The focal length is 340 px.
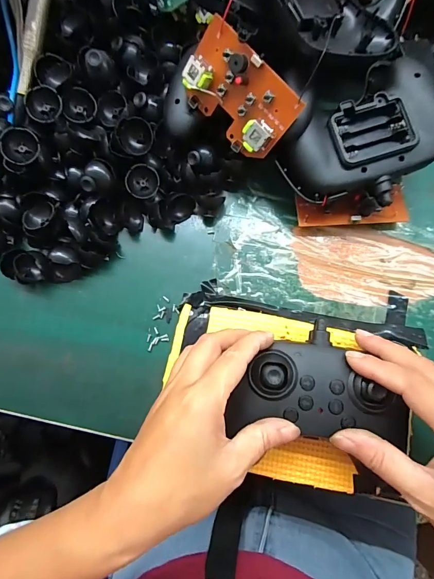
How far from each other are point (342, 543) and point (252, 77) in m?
0.46

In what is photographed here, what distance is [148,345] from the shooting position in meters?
0.29

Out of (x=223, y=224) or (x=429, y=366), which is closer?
(x=429, y=366)

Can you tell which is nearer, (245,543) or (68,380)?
(68,380)

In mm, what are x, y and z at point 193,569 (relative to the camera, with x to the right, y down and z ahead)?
(-23, 269, 321)

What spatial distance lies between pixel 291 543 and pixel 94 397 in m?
0.24

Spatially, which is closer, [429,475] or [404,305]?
[429,475]

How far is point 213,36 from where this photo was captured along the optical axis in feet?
0.82

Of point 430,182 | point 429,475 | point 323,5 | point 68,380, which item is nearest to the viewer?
point 429,475

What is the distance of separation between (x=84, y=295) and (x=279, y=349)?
0.18m

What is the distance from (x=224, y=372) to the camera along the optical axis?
206 mm

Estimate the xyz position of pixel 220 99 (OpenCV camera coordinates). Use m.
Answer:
(0.002, -0.147, 0.268)

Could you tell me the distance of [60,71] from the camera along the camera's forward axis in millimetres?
280

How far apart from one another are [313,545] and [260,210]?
331mm

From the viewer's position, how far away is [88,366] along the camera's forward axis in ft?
0.96

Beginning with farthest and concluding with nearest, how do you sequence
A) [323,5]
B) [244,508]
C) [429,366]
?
[244,508]
[323,5]
[429,366]

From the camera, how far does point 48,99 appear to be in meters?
0.27

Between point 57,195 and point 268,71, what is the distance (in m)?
0.20

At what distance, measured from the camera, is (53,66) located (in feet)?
0.91

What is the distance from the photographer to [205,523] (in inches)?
13.88

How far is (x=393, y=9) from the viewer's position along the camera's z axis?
0.943 feet

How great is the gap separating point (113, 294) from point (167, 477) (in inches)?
6.78

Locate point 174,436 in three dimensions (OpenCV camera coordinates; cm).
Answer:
(-2.4, 8.1, 18.6)
